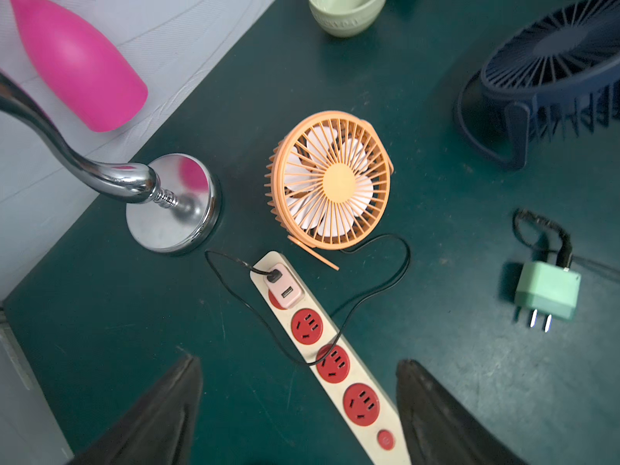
How much reach is still needed along the approach axis to get level with the navy-blue round plastic fan at (x=575, y=64)? A rough figure will do.
195 mm
How much reach is still needed along the approach axis to get level with the small pink USB adapter at (x=281, y=287)? A rough figure will do.
177 mm
Is the small pink USB adapter at (x=281, y=287) right of the gripper or left of it?
left
Which horizontal and vertical shift centers the end effector on the navy-blue round plastic fan at (x=575, y=64)? A rough figure will do.
237 mm to the right, 103 mm up
